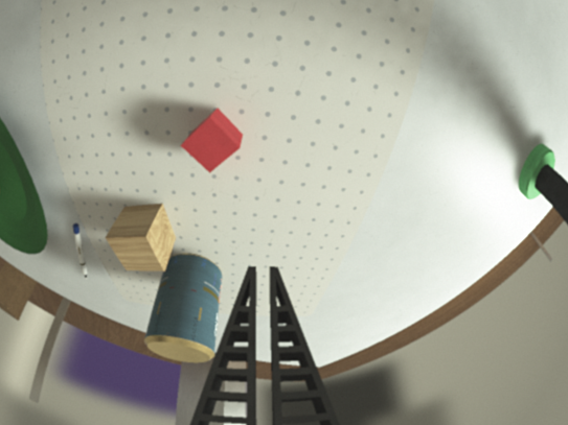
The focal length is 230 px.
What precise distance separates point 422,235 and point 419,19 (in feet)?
0.803

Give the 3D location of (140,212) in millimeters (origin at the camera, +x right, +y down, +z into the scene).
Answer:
(-137, -2, 193)

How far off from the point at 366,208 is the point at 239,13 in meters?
0.208

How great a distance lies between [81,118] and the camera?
0.138 m

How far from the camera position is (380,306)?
14.84 inches

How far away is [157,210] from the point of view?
19.6cm

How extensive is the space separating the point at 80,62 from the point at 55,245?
0.903 ft

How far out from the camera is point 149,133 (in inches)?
6.35

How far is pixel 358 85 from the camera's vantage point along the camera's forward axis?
0.505 feet

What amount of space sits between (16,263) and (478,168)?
2.687 feet

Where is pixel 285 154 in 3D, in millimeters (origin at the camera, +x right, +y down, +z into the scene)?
(1, -48, 187)

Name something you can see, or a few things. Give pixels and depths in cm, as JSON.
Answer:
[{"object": "block", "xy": [213, 141], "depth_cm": 14.5}, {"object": "can", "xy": [185, 309], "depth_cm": 19.2}, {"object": "pen", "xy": [80, 249], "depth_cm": 22.4}, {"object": "cube", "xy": [142, 237], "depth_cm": 16.8}]

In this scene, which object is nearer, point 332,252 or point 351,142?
point 351,142

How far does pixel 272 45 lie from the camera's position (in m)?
0.133

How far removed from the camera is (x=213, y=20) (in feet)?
0.380

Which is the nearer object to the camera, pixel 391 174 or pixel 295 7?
pixel 295 7

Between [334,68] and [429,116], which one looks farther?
[429,116]

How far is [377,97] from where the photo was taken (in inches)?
6.30
